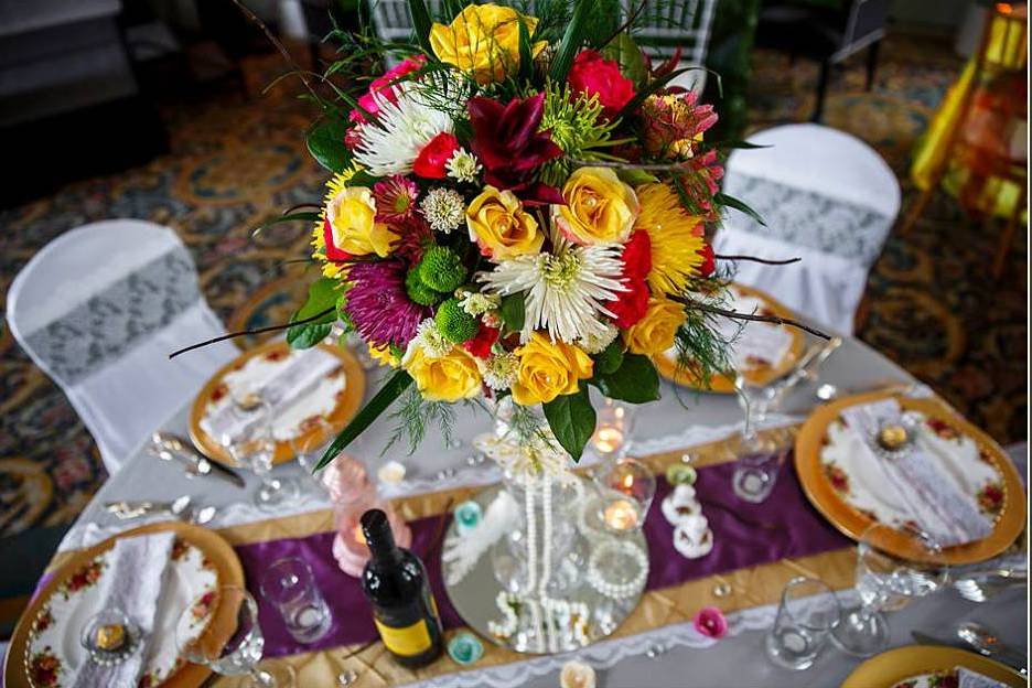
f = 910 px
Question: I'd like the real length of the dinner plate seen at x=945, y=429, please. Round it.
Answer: Somewhere around 0.3 m.

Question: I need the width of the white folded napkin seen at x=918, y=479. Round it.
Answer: I'd say 0.1 m.

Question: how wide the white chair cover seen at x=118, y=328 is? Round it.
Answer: Just about 0.4 m.

